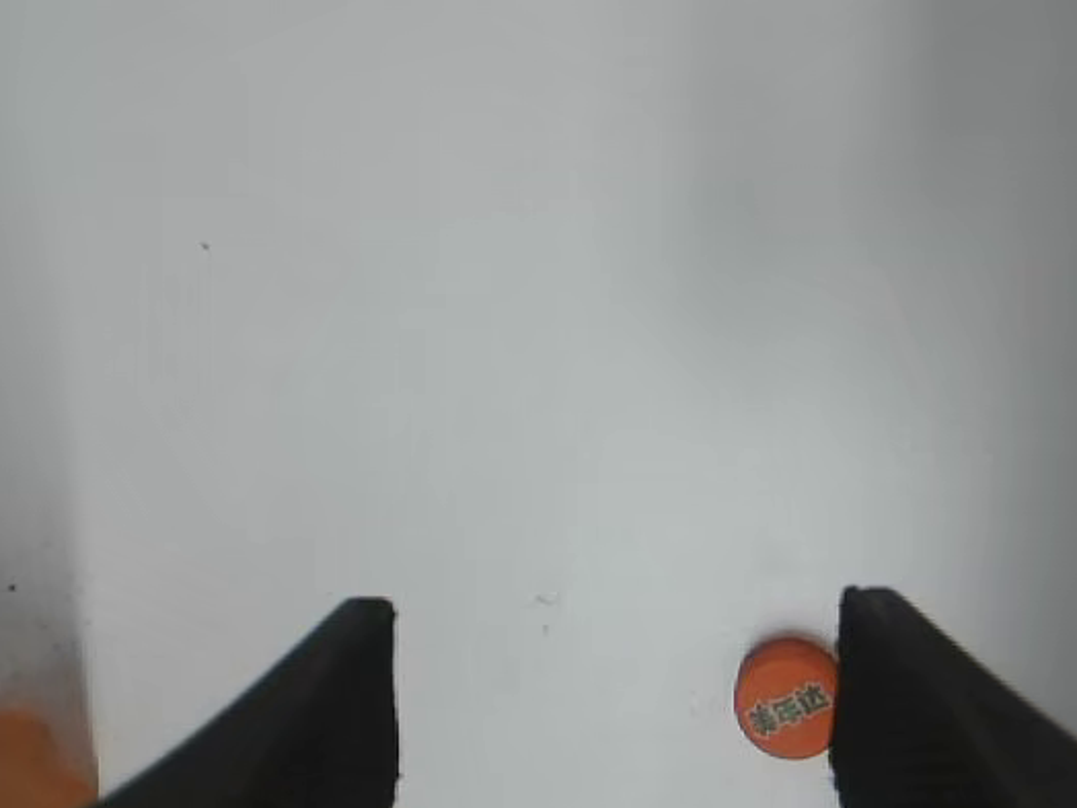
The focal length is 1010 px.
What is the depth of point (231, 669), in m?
0.321
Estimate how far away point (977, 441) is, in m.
0.252
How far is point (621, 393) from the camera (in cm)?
27.2
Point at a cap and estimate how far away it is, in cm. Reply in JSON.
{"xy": [786, 702], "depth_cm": 27.2}
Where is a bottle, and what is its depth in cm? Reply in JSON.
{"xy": [11, 790], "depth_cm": 31.2}
